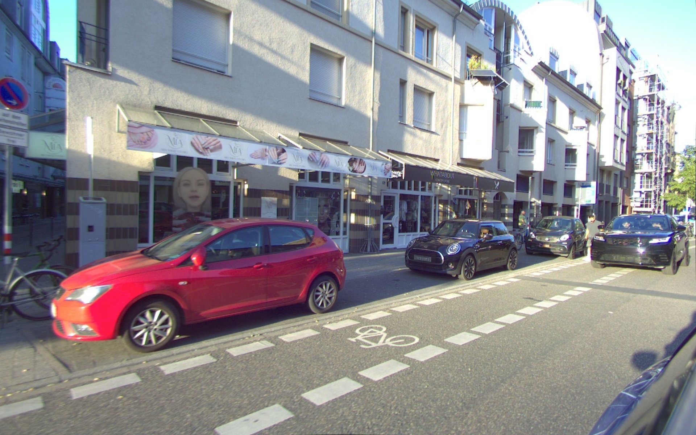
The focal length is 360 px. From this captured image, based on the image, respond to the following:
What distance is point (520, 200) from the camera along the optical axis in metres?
24.1

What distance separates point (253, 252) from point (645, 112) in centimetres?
4996

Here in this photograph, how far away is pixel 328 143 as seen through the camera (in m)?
11.6

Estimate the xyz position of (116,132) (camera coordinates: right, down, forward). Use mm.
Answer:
(-4943, -1685, 7842)

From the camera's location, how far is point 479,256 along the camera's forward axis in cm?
900

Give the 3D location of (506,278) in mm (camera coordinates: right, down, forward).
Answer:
(3945, 1529, 8719)

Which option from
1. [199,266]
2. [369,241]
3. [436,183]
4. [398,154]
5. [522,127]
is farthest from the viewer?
[522,127]

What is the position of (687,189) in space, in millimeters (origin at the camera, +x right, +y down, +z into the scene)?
(30566, -2001, 31941)

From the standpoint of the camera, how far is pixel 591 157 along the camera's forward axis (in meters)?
30.2

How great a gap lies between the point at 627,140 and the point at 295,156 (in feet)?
124

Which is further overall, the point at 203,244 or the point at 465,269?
the point at 465,269

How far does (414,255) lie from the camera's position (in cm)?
906

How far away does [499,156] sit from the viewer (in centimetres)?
1923

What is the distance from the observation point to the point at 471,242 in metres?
8.79

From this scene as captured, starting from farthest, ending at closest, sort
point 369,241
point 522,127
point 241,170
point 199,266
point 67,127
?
point 522,127, point 369,241, point 241,170, point 67,127, point 199,266

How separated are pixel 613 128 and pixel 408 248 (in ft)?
104

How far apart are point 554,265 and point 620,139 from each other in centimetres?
2943

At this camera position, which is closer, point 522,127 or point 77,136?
point 77,136

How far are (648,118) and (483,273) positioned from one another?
144 feet

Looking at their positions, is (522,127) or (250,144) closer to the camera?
(250,144)

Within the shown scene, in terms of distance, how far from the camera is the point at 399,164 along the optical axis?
1435 centimetres

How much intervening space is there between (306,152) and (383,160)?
9.66ft

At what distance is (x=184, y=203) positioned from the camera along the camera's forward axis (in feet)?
30.9
